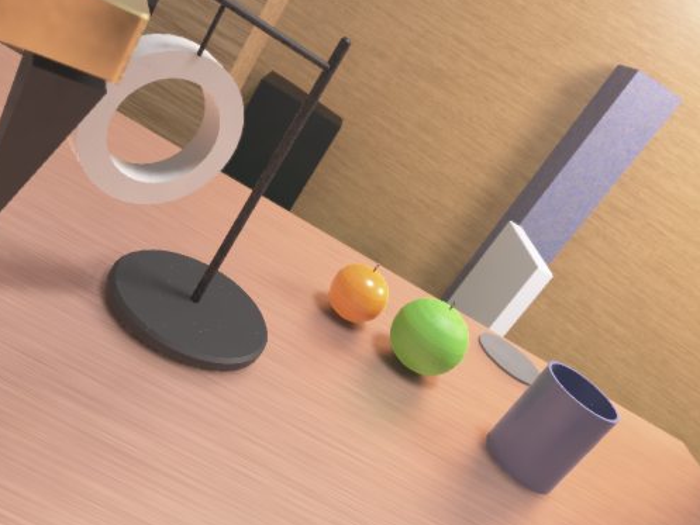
Please report the distance between the lens and the point at x=216, y=127. Answer in cm. Return JSON. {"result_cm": 42.7}
The point at x=124, y=425 and the mug at x=551, y=428: how much farther off is the second one (cm)? Return JSON. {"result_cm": 19.3}
distance from the coaster at x=509, y=358 to the mug at x=551, y=428 (cm)? Return JSON. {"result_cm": 26.6}
I want to know how far the point at x=572, y=444 is from the point at x=310, y=299. Answer in cm. Return JSON. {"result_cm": 28.4}
